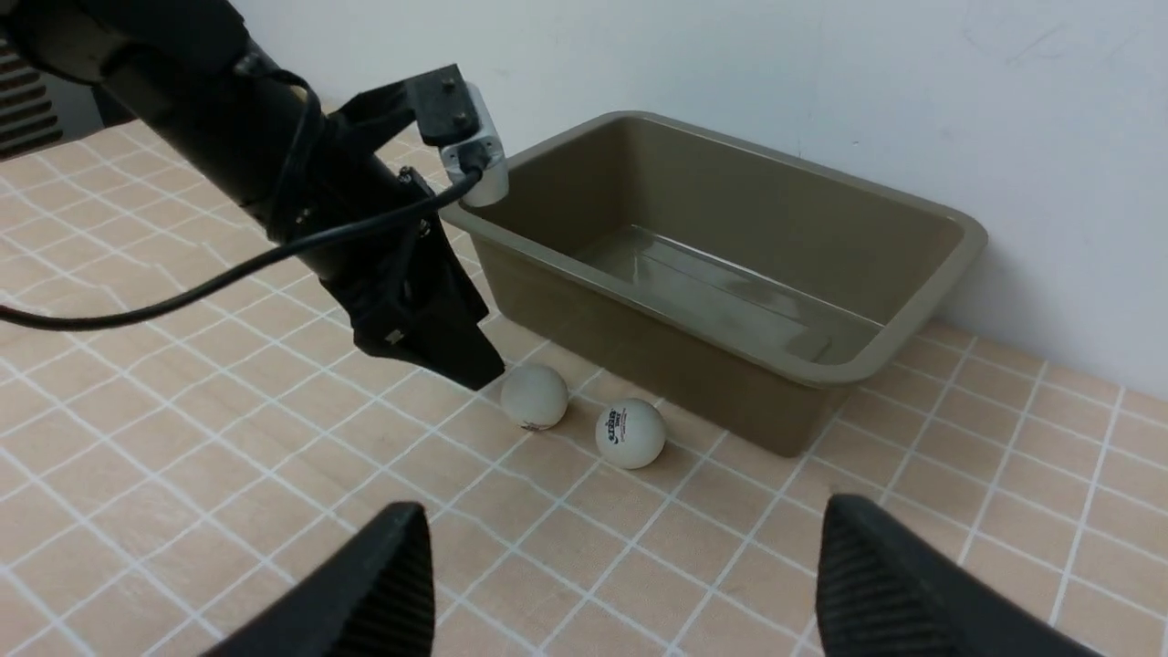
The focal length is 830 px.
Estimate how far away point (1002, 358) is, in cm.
58.1
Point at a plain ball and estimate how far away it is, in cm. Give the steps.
Pixel: (533, 400)
Edges: (501, 397), (568, 397)
Apparent size = 568 − 501 = 67 px
True size ≈ 3.9 cm
Depth = focal length × true size / apparent size = 830 × 3.9 / 67 = 48.3 cm
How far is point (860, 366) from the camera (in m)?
0.415
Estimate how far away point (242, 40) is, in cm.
34.1
